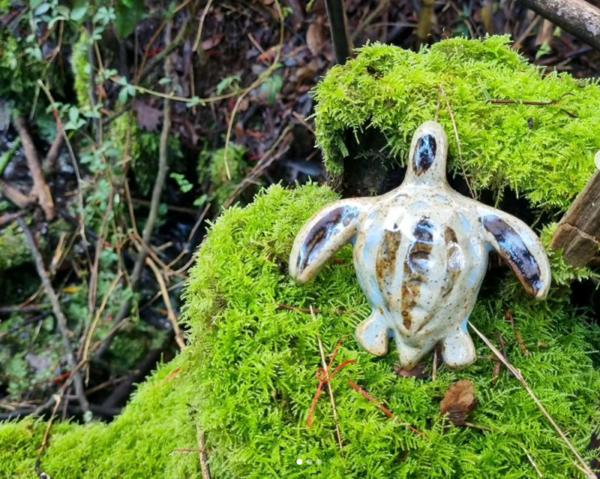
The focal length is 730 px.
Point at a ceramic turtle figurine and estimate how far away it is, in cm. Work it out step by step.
Position in the image: (420, 256)
Edges: (298, 234), (548, 278)
Size in the image = √((548 − 298)² + (278 − 234)²) = 254 px
Physical size ≈ 8.8 cm
Distance from the camera = focal length × physical size ÷ size in the image = 730 × 8.8 ÷ 254 = 25.3 cm
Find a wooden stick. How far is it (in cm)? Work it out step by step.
Position in the image: (56, 314)
Edges: (20, 217), (87, 410)
Size in the image = √((87 − 20)² + (410 − 217)²) = 204 px
Physical size ≈ 12.5 cm
Distance from the camera = focal length × physical size ÷ size in the image = 730 × 12.5 ÷ 204 = 44.7 cm
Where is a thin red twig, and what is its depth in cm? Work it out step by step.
Position in the image: (326, 379)
Edges: (306, 425), (341, 342)
Size in the image = √((341 − 306)² + (425 − 342)²) = 90 px
Physical size ≈ 3.2 cm
Distance from the camera = focal length × physical size ÷ size in the image = 730 × 3.2 ÷ 90 = 26.0 cm
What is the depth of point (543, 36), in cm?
47.3
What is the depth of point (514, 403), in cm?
25.4
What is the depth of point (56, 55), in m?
0.514
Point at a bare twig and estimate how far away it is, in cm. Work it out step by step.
Position in the image: (152, 204)
Edges: (99, 353), (169, 24)
Size in the image = √((169 − 99)² + (353 − 24)²) = 336 px
Physical size ≈ 21.8 cm
Distance from the camera = focal length × physical size ÷ size in the image = 730 × 21.8 ÷ 336 = 47.4 cm
